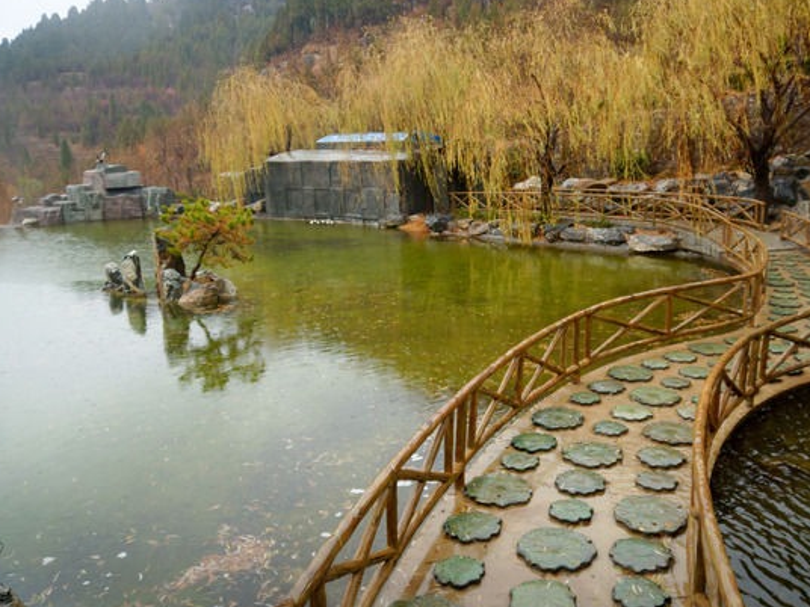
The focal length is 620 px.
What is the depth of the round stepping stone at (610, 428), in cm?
613.3
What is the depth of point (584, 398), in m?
6.910
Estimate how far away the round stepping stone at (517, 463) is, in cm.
556.6
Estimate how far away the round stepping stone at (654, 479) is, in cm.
516.0
